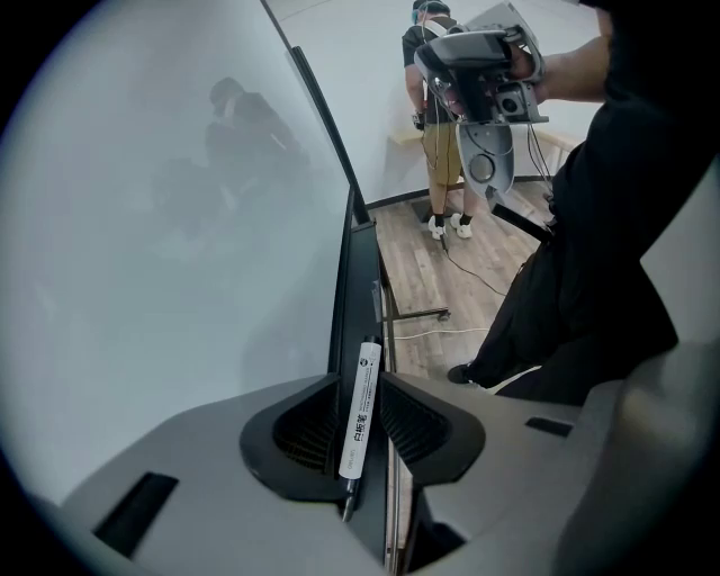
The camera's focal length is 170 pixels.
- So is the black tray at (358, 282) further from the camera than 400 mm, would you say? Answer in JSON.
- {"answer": false}
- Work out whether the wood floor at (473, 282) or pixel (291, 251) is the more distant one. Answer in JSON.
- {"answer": "wood floor at (473, 282)"}
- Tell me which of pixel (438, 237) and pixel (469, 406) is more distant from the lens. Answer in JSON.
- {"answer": "pixel (438, 237)"}
